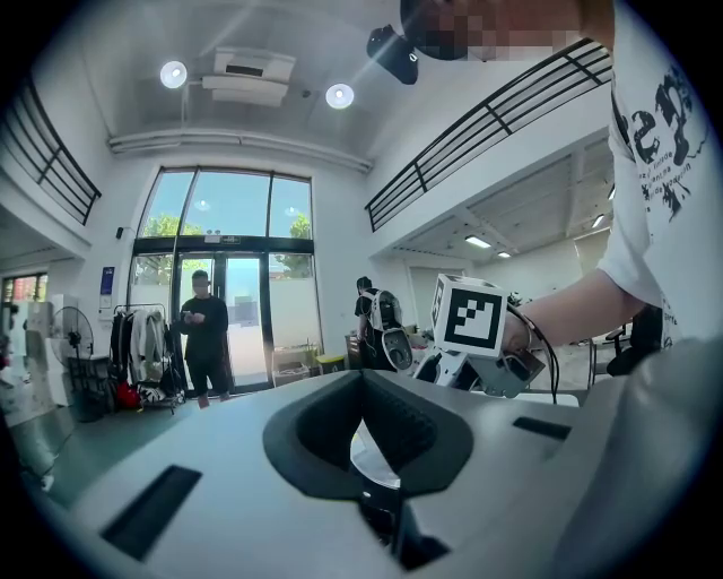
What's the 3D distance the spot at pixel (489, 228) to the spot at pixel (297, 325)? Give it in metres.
5.487 m.
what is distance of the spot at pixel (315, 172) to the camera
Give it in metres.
4.194 m.
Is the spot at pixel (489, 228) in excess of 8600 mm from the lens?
No.
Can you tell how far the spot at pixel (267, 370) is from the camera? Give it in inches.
123.0 in.
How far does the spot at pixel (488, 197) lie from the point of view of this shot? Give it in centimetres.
269.9 cm.
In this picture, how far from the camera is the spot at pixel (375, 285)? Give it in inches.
180.9 in.
